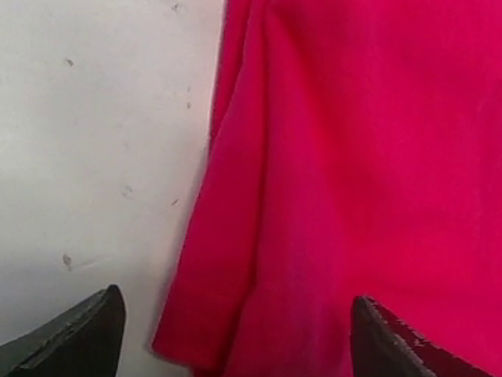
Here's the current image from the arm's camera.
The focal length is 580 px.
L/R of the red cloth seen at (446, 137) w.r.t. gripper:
Right.
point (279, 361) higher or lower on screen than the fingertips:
Lower.
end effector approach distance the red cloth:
6.8 centimeters.
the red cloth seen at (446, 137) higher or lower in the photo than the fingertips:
Higher.
